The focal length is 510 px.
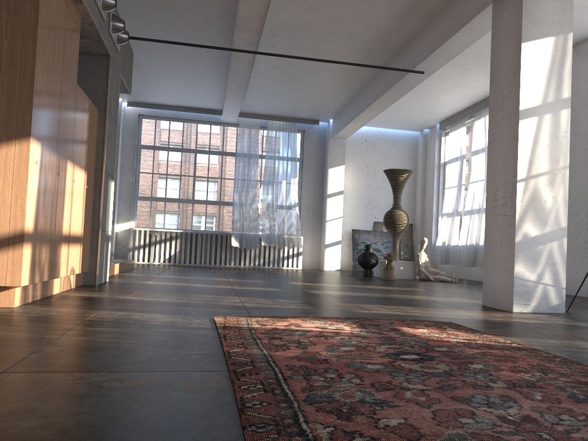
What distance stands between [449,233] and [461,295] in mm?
5512

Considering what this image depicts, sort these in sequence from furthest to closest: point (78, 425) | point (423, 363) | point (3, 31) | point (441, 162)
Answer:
point (441, 162) > point (3, 31) > point (423, 363) > point (78, 425)

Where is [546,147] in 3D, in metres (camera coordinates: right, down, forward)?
(2.33, -0.85, 5.14)

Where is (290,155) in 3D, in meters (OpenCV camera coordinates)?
(-0.67, -2.00, 13.43)

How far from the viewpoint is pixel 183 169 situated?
512 inches

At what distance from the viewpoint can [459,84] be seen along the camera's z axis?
10.2 meters

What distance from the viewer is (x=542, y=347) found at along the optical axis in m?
3.08

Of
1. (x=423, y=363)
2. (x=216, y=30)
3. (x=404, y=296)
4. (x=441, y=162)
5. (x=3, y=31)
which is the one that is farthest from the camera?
(x=441, y=162)

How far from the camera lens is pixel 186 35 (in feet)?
27.5

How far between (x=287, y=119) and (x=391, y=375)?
38.8 feet

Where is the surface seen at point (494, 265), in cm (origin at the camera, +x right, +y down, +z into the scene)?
(189, 35, 537)

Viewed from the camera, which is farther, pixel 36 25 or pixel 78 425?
pixel 36 25

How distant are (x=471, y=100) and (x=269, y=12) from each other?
5604 mm

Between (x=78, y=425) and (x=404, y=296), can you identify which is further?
(x=404, y=296)

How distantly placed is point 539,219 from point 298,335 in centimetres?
325

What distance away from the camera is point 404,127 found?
45.6ft

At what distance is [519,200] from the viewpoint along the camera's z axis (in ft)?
16.6

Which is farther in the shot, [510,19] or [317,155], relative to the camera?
[317,155]

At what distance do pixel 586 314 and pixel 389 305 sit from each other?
78.3 inches

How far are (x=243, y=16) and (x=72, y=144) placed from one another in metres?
2.90

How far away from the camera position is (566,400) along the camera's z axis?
74.6 inches

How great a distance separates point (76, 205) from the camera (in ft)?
17.0

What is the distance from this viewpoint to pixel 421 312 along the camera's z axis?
466 cm
